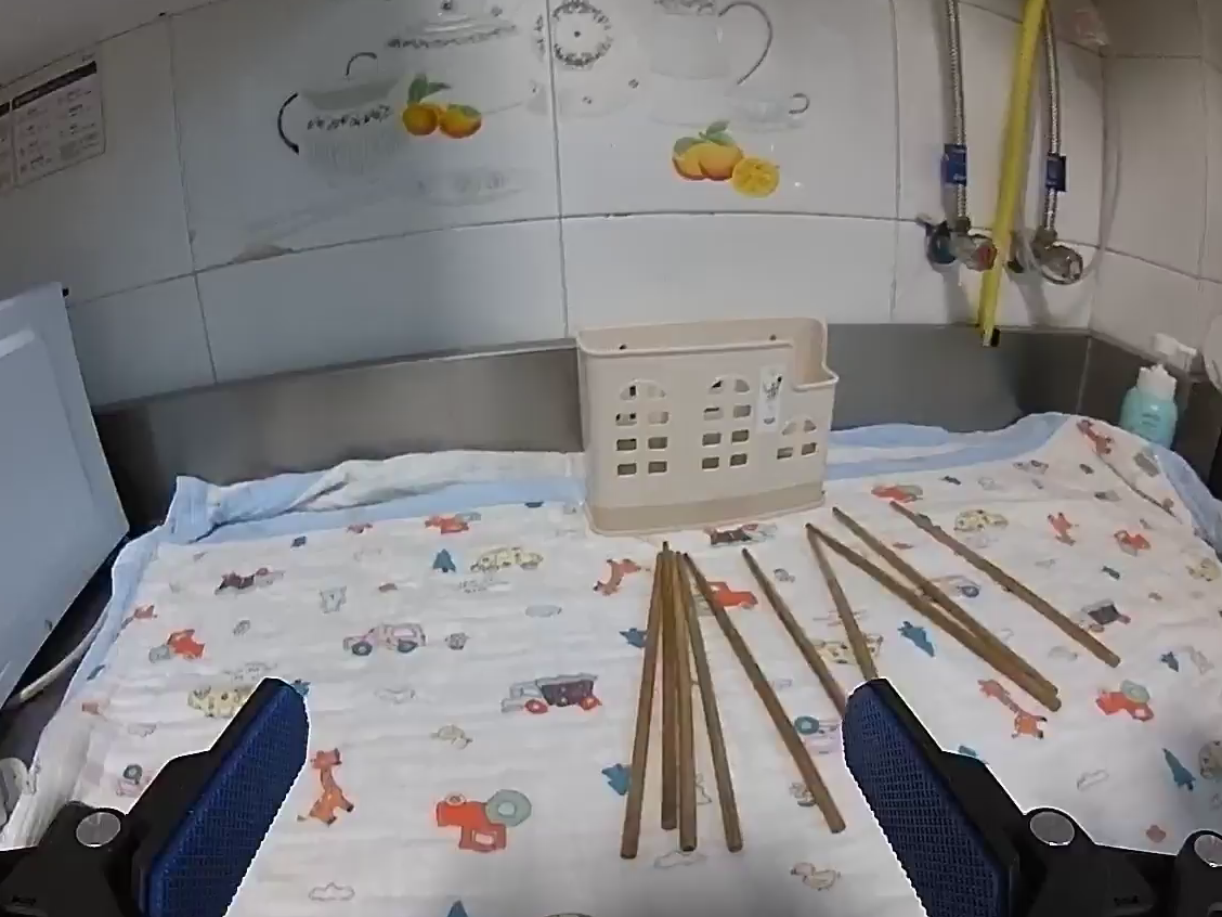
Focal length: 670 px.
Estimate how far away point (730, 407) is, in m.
0.461
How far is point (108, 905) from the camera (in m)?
0.049
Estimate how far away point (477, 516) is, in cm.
53.6
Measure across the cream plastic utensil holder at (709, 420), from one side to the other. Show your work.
Actual size ≈ 15.6 cm
Opposite edges: (704, 322), (717, 524)
Size in the image = sqrt((717 - 704)^2 + (524 - 322)^2) = 202 px
